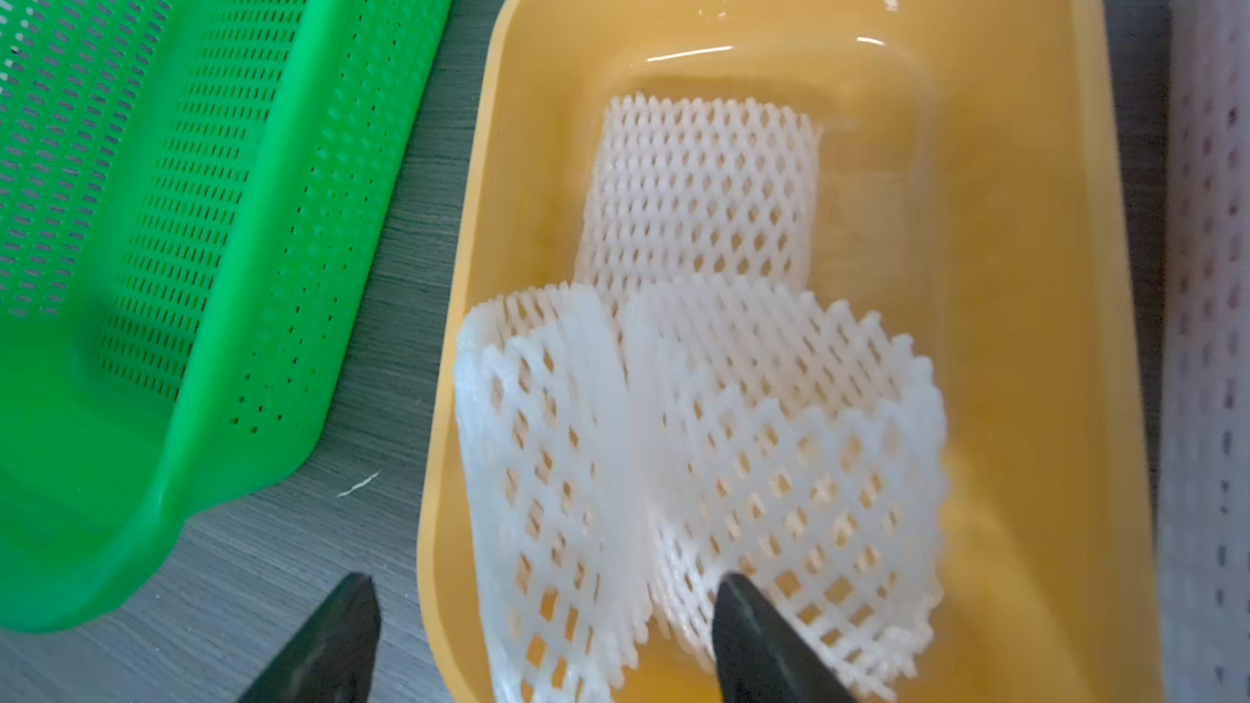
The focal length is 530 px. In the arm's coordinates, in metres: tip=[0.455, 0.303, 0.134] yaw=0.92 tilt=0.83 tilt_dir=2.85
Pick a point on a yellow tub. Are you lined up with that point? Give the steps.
Yellow tub: pixel (1054, 228)
Where the gripper would land if lowered vertically: (611, 564)
Gap right in the image ≈ 0.110 m
Gap up in the image ≈ 0.075 m
Image right, in the arm's axes = (cos(yaw), sin(yaw)) = (cos(0.92), sin(0.92)) = (0.606, 0.796)
Image up, in the arm's axes = (-sin(yaw), cos(yaw)) = (-0.796, 0.606)
Move = gap right × image right + gap up × image up = 0.110 × (0.606, 0.796) + 0.075 × (-0.796, 0.606) = (0.007, 0.133) m
New position = tip + move = (0.455, 0.303) + (0.007, 0.133) = (0.462, 0.436) m
Length of the move = √(0.007² + 0.133²) = 0.133 m
Lined up (within 0.02 m)? 0.133 ≥ 0.02, so no
